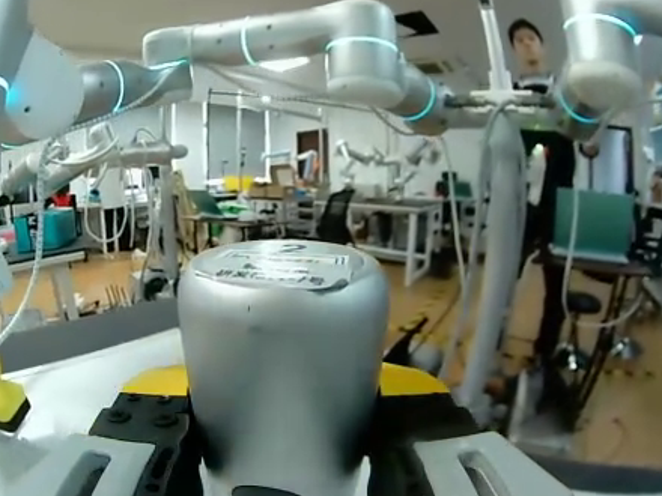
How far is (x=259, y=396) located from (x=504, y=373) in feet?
4.320

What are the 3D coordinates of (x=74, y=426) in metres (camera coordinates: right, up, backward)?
(-0.253, -0.193, -0.208)

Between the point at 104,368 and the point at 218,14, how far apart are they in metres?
3.191

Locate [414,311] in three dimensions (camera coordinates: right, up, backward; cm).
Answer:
(65.5, -49.8, -239.6)

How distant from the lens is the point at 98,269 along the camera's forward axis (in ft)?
9.699

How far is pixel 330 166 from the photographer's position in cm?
512.9

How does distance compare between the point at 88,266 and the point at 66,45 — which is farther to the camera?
the point at 88,266

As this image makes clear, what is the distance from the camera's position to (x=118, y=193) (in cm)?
363.6

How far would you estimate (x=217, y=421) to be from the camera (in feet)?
0.215

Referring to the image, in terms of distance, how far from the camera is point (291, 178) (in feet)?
13.810

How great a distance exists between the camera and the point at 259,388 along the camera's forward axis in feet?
0.199

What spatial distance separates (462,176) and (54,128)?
4571 mm

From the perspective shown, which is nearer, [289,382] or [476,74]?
[289,382]

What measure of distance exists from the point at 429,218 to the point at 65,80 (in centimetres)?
336.6

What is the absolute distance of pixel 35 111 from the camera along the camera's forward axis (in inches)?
7.00

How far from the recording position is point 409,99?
22.66 inches

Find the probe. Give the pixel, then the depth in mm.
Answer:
(280, 355), 59 mm

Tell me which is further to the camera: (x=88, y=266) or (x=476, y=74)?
(x=476, y=74)
